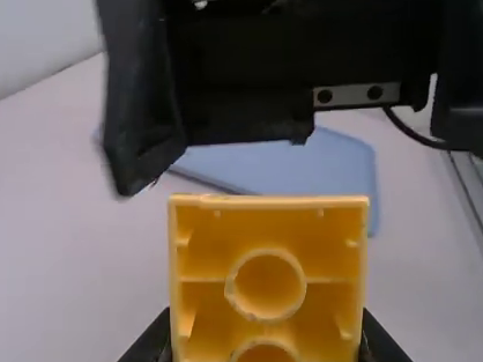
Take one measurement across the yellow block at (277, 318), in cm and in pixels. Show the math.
Physical size ≈ 3.4 cm
Endpoints: (171, 318), (361, 318)
Size in pixels = 361 - 171 = 190 px
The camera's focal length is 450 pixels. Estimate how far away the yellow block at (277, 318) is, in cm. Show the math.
Distance = focal length * physical size / size in pixels = 450 * 3.4 / 190 = 8.1 cm
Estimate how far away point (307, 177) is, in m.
0.63
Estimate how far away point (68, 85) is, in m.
0.69
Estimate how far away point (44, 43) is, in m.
0.69
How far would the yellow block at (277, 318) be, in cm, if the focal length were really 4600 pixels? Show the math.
Distance = focal length * physical size / size in pixels = 4600 * 3.4 / 190 = 82.3 cm
